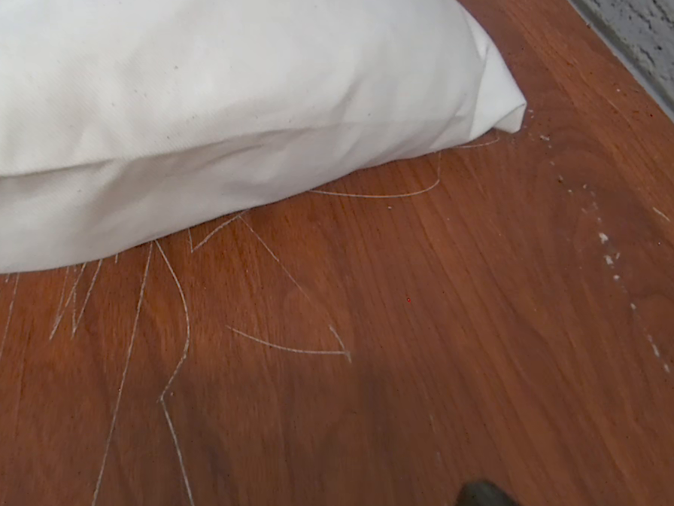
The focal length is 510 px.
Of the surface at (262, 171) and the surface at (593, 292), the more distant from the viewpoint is the surface at (593, 292).
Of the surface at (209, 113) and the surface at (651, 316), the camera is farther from the surface at (651, 316).
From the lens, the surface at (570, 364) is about 20.6 cm away.
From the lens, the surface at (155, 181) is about 16.1 cm away.
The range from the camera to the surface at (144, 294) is 18.1 cm.
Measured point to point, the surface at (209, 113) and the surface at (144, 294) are 7.0 cm apart.
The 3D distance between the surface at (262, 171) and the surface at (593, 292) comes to 13.7 cm.
